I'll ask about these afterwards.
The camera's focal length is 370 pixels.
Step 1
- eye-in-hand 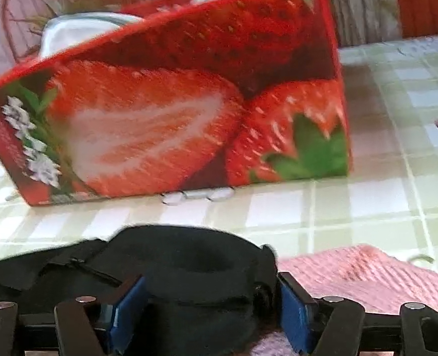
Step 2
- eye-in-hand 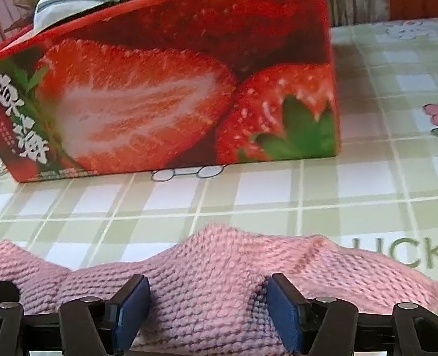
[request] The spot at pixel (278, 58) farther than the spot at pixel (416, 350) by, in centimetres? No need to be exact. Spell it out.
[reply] Fifteen centimetres
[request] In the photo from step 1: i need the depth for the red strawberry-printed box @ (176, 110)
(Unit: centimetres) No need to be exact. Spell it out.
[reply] Twenty-four centimetres
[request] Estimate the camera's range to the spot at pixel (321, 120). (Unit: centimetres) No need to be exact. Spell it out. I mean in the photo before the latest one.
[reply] Twenty-three centimetres
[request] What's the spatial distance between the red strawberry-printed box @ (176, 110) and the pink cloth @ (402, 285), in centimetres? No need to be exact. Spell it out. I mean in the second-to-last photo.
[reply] Seventeen centimetres
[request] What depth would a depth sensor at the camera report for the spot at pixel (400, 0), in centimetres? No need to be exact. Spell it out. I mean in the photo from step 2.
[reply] Forty-nine centimetres
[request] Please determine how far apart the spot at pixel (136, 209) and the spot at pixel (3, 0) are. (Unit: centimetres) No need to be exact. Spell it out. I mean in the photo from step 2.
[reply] Seventy-two centimetres
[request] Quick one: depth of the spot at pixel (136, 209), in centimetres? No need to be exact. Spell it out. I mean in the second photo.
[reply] Twenty-seven centimetres
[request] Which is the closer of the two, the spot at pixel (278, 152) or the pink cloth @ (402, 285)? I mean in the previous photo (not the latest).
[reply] The pink cloth @ (402, 285)
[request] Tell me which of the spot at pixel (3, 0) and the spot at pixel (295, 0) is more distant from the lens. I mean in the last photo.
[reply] The spot at pixel (3, 0)
